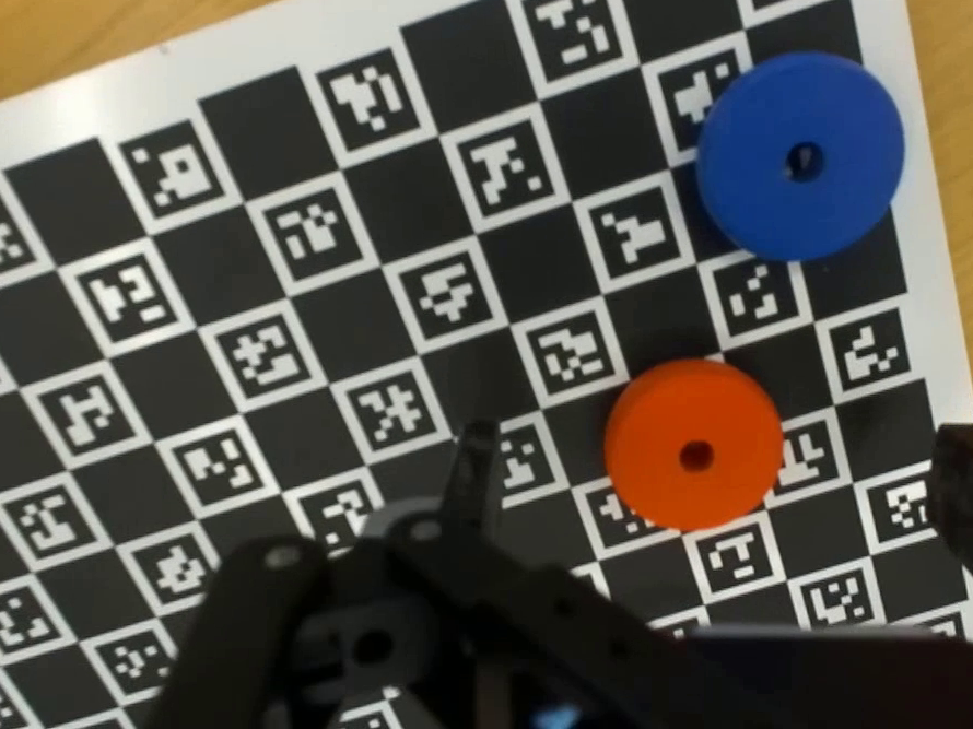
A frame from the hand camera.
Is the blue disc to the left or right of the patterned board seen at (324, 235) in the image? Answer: right
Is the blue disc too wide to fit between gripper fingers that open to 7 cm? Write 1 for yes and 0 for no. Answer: 0
